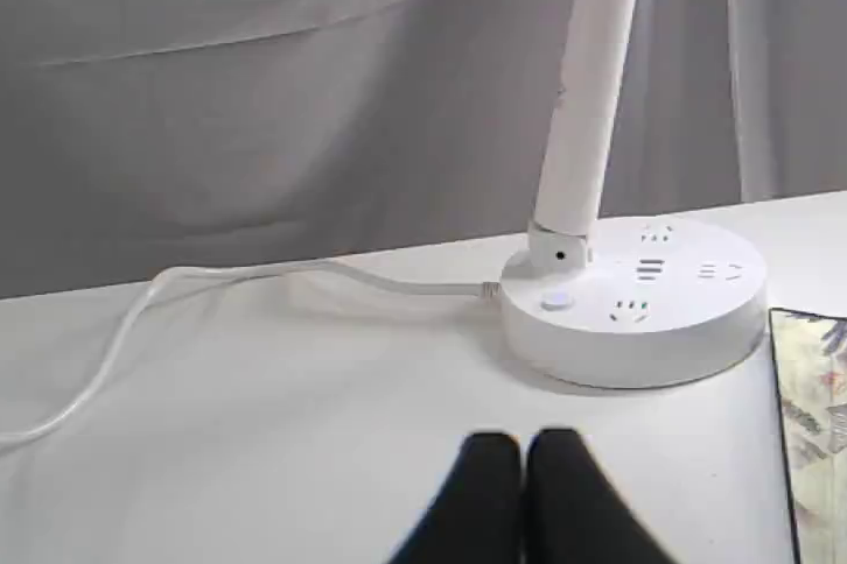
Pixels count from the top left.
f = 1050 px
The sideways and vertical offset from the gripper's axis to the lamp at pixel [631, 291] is 6.8 centimetres to the right and 13.9 centimetres down.
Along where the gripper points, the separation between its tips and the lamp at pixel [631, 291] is 40.8 centimetres.
